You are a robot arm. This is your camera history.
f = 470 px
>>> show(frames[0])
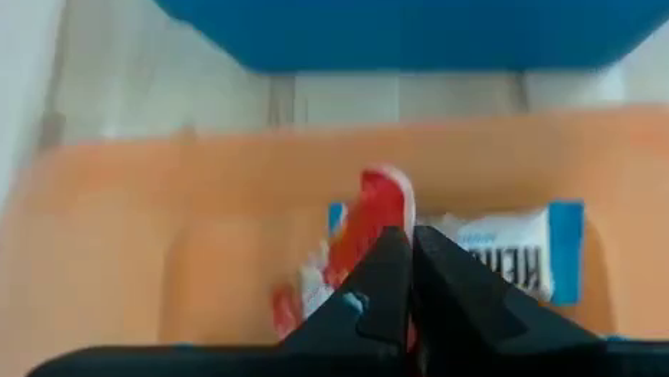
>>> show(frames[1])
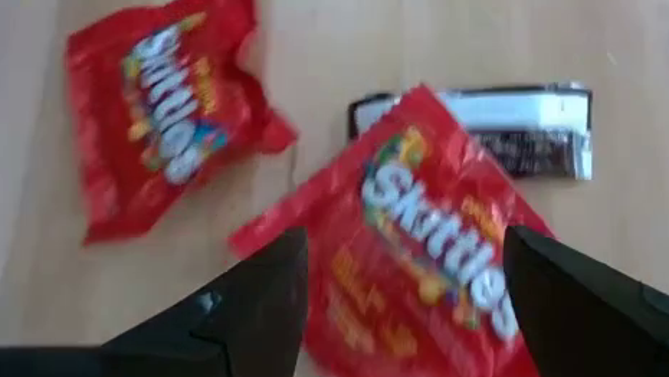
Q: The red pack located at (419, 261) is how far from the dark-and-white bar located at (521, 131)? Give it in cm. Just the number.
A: 4.8
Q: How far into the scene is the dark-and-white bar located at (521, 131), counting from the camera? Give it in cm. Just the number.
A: 13.1
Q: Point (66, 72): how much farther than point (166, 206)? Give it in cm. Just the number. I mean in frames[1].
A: 2.6
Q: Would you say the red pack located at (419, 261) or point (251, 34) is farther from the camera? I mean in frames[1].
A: point (251, 34)
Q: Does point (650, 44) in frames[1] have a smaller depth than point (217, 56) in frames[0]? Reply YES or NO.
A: YES.
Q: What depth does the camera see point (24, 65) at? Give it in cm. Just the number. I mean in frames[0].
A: 23.6
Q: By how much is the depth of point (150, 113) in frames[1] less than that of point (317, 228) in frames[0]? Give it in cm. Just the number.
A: 4.0
